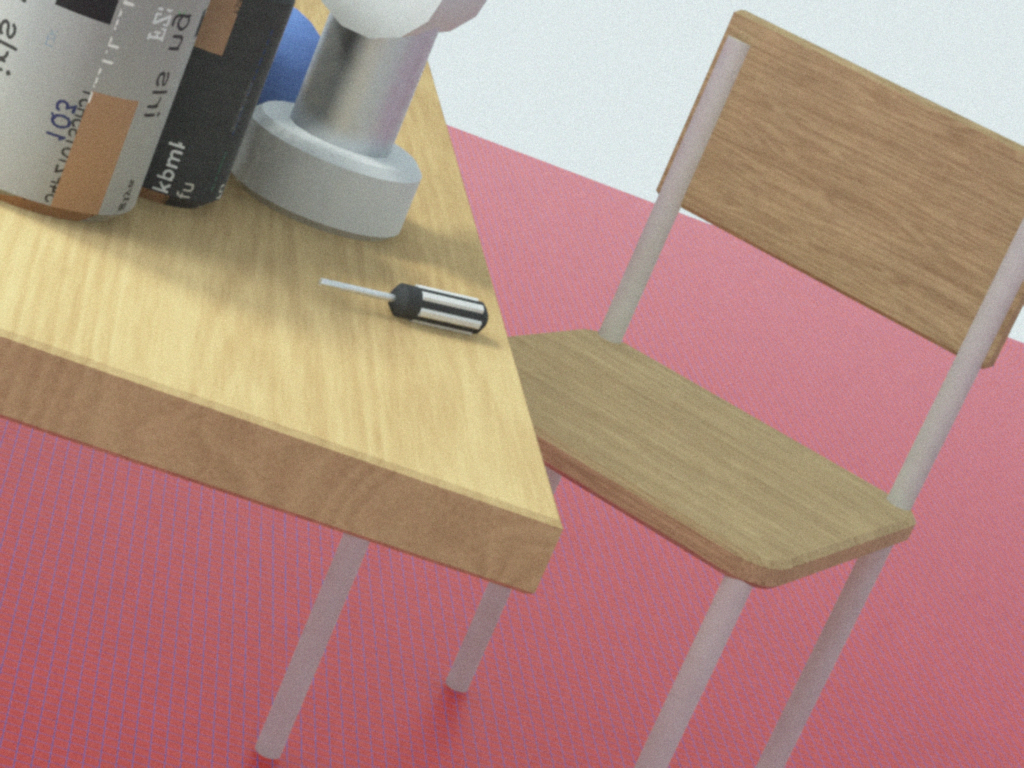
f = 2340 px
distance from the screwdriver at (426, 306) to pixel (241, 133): 0.11 m
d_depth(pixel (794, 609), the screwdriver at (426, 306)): 2.50 m
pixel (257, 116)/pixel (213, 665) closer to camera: pixel (257, 116)
